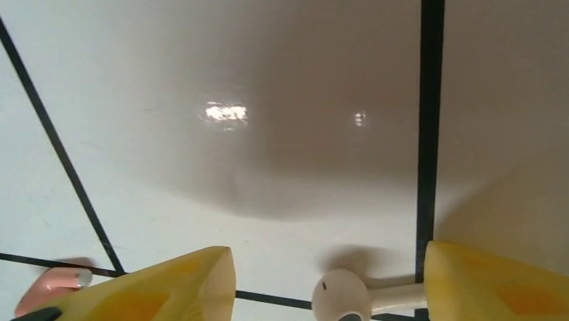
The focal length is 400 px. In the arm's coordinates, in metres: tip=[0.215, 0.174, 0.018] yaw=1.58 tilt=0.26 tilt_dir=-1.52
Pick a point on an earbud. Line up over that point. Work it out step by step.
Earbud: pixel (344, 310)
Spot straight below the gripper: (336, 237)
Error right in the picture ~ 0.005 m
Error up in the picture ~ -0.013 m
Picture right, in the arm's axes = (cos(yaw), sin(yaw)) = (cos(1.58), sin(1.58)) = (-0.009, 1.000)
Picture up, in the arm's axes = (-sin(yaw), cos(yaw)) = (-1.000, -0.009)
Move = error right * picture right + error up * picture up = 0.005 * (-0.009, 1.000) + (-0.013) * (-1.000, -0.009) = (0.013, 0.005) m
Target = tip + move = (0.215, 0.174) + (0.013, 0.005) = (0.228, 0.179) m
Length of the move = sqrt(0.013**2 + 0.005**2) = 0.014 m
Lined up to begin with (within 0.02 m)? 0.014 < 0.02, so yes
